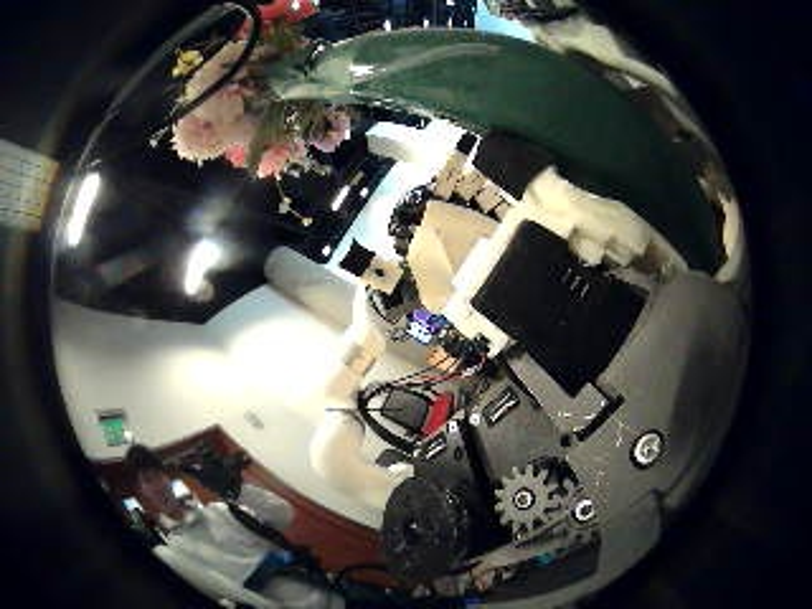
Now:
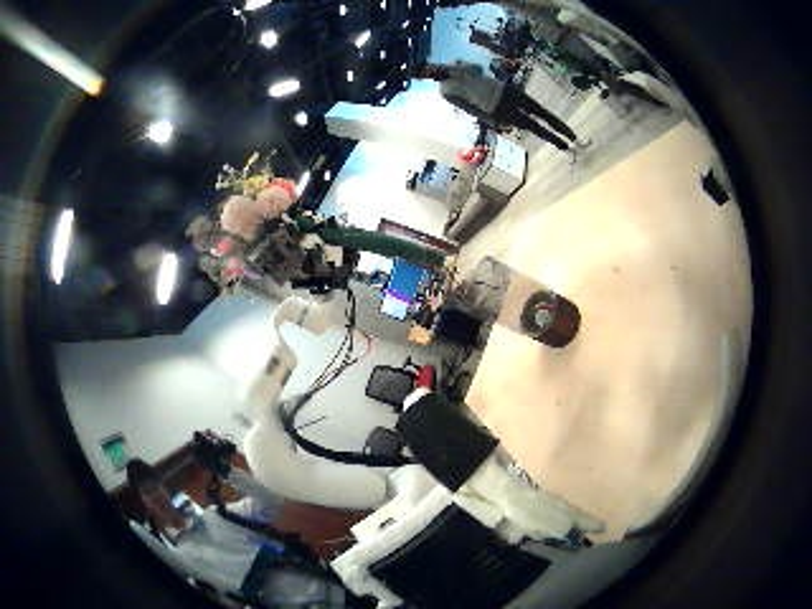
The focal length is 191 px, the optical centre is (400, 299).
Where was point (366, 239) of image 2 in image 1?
moved
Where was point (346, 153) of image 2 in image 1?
[383, 173]
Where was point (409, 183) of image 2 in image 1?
hidden
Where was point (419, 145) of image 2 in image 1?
hidden
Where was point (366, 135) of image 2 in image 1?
[405, 157]
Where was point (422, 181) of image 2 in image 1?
hidden
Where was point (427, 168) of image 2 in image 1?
hidden
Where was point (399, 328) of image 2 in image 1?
[419, 351]
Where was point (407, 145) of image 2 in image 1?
hidden
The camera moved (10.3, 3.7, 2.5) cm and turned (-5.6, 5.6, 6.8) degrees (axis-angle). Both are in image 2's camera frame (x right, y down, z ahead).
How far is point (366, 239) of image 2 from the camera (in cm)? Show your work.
Same point in image 1: it moved, so can't triangulate
Estimated depth ≈ 30.5 cm
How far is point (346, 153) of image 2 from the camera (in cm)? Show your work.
Same point in image 1: (383, 173)
Lens distortion: too large to triangulate
Estimated depth ≈ 416.7 cm
